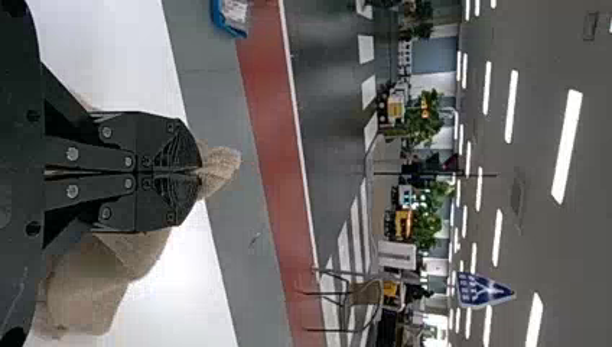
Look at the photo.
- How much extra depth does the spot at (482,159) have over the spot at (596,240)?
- 516 cm
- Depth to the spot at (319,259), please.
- 391 cm
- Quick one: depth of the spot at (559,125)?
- 361 cm
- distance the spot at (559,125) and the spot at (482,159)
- 465 cm
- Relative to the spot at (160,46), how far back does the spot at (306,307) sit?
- 297 cm
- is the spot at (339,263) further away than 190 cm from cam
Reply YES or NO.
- YES
